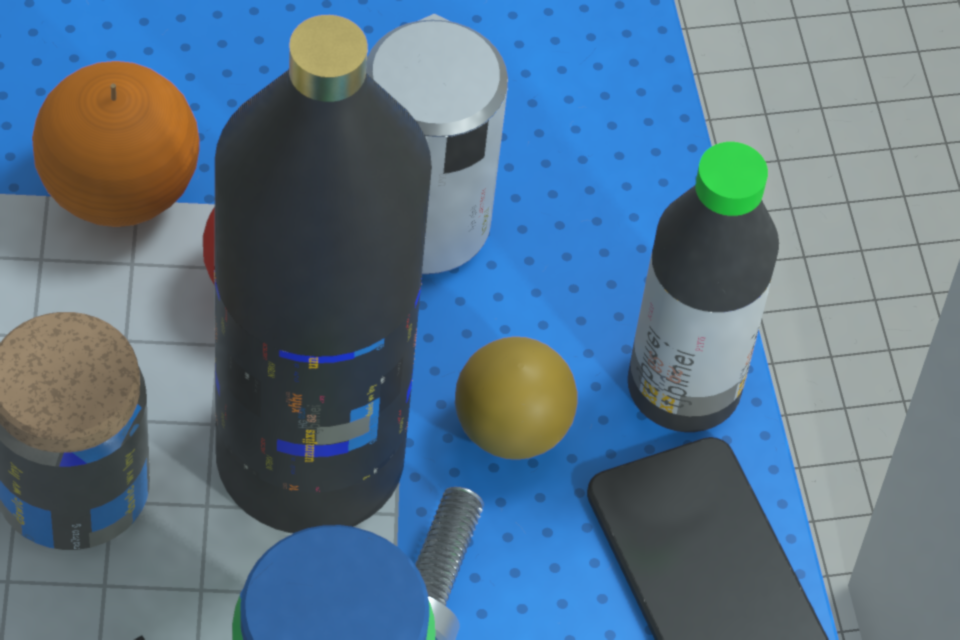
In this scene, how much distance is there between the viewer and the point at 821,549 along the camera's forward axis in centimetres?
256.4

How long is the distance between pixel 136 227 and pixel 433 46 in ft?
0.607

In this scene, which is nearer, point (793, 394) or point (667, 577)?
point (667, 577)

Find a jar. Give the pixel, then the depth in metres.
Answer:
[71,431], 1.400 metres

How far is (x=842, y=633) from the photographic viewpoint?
252.6cm

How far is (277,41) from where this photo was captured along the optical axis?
1.647 m

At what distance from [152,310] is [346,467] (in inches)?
6.29

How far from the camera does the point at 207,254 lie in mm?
1529

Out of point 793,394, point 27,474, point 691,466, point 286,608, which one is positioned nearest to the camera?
point 286,608

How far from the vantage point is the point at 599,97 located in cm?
164.2

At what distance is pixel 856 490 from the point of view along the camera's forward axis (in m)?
2.595

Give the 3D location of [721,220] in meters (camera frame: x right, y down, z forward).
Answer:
(0.105, -0.043, 1.416)

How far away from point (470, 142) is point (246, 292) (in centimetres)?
18.3

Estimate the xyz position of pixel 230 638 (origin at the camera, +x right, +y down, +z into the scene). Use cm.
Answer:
(-11.2, 14.3, 146.5)

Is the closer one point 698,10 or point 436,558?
point 436,558

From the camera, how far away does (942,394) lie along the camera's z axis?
223.5 centimetres

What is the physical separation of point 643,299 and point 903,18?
1.416 m

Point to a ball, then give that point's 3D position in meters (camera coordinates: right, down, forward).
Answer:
[516, 398], at (0.017, 0.036, 1.482)

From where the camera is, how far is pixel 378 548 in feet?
4.407
